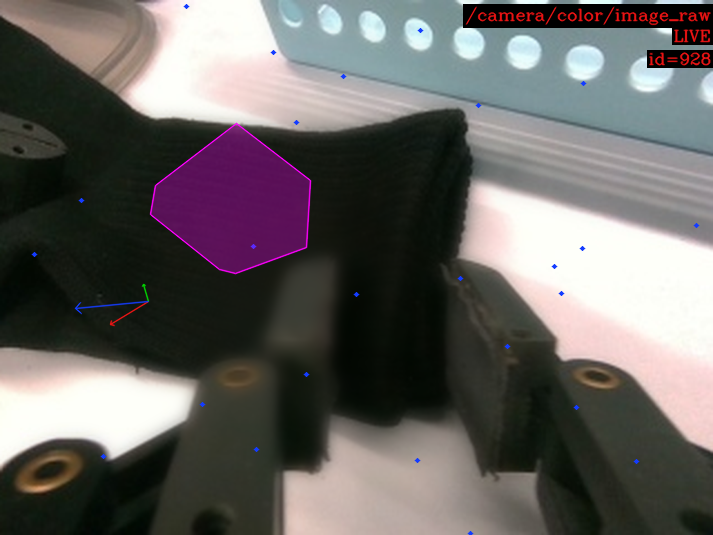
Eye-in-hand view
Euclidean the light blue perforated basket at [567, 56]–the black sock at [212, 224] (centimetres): 9.7
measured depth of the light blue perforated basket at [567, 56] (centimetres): 11.9
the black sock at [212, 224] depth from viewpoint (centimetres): 12.0
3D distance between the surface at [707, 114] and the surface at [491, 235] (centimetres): 5.7
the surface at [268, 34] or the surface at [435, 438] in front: surface at [435, 438]
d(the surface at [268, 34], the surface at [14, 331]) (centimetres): 13.7
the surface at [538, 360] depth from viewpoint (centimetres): 6.6
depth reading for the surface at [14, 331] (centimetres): 11.3
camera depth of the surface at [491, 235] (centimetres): 12.3
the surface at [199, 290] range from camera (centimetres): 10.9
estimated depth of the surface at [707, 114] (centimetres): 11.5
